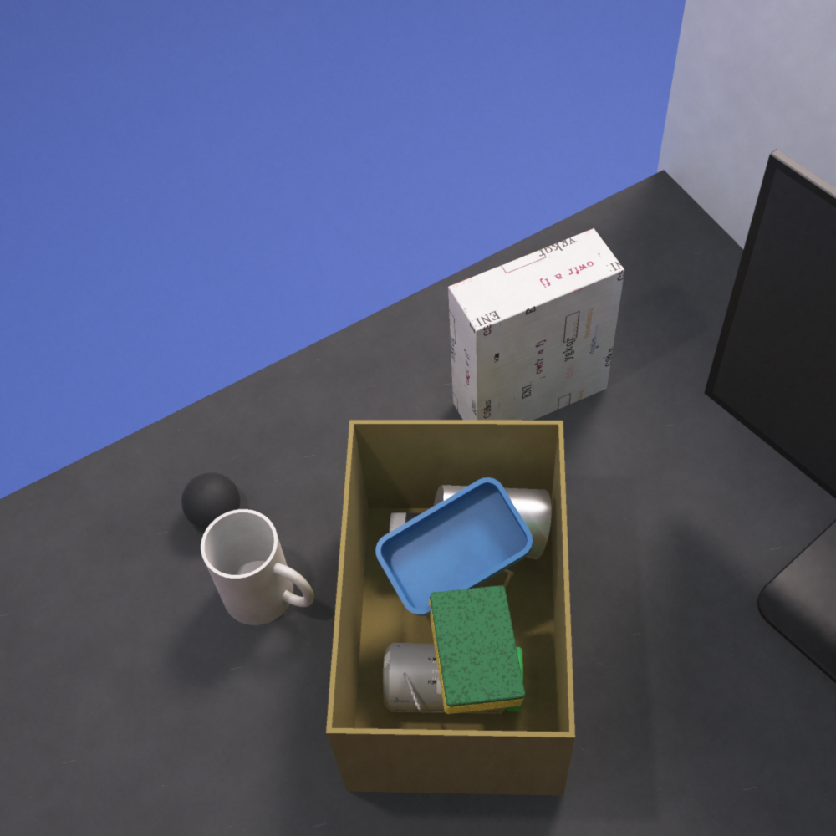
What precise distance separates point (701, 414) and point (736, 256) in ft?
0.765

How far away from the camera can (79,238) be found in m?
2.528

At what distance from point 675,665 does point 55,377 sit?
1548mm

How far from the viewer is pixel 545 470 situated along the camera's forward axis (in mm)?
1188

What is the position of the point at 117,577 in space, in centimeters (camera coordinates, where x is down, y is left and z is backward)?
(16.5, 31.2, -124.2)

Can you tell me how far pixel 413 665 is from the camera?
43.48 inches

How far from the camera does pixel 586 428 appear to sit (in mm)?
1311

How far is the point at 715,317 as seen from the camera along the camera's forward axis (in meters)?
1.384

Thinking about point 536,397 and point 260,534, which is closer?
point 260,534

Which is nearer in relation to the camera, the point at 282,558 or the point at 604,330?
the point at 282,558

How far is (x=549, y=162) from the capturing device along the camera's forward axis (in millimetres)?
2580

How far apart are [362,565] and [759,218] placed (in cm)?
51.4

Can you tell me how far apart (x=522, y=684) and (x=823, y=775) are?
1.006 feet

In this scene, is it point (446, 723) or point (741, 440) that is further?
point (741, 440)

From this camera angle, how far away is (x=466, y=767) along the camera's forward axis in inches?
40.73

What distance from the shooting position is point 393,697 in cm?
110.3

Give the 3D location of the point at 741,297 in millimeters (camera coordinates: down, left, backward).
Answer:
(-104, -280, -1034)
